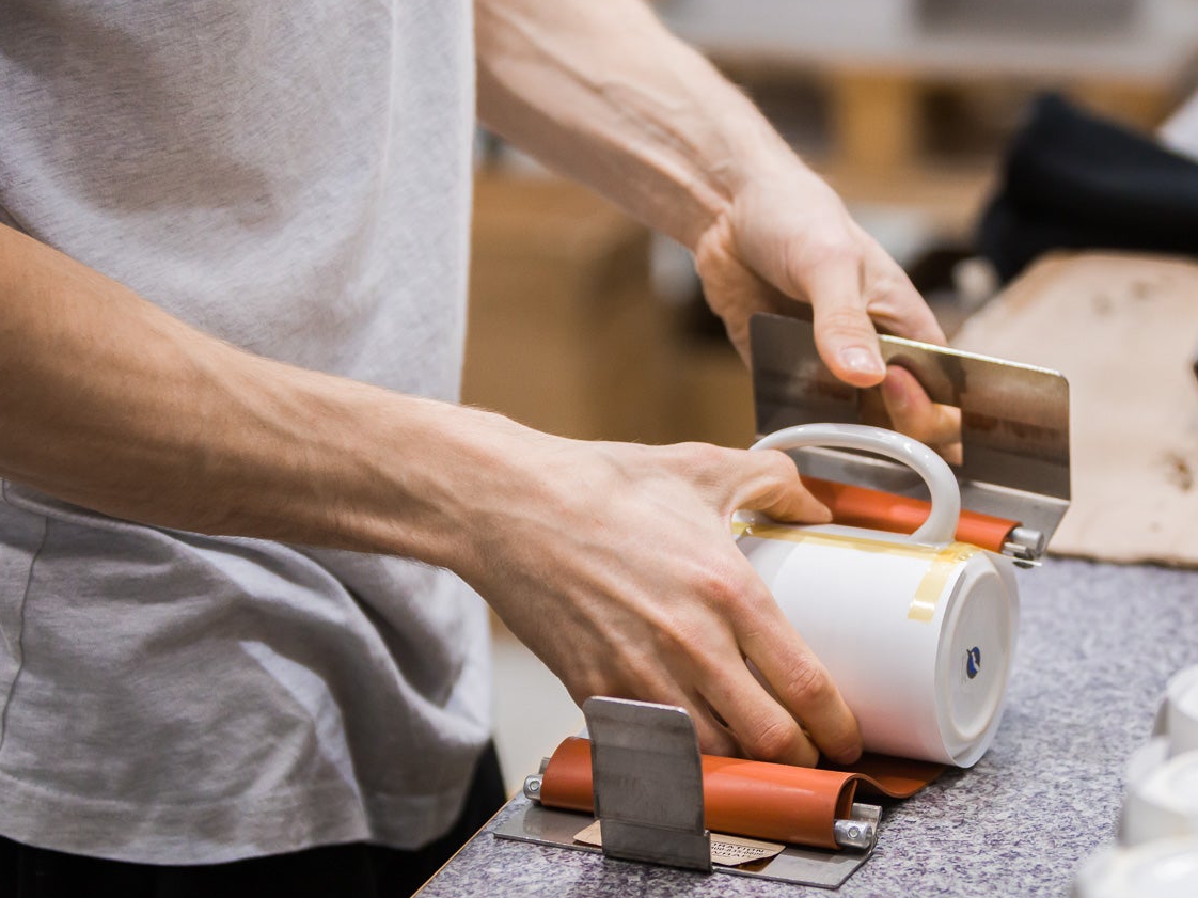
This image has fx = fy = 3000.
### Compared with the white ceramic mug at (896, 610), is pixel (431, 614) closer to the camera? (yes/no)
No

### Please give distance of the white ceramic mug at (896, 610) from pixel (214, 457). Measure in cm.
Around 25.3 centimeters, point to point.

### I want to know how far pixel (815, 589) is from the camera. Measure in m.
Somewhere near 1.114 meters.

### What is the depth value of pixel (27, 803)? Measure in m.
I'd say 1.211 meters.

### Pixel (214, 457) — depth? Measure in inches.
It's 42.3 inches away.

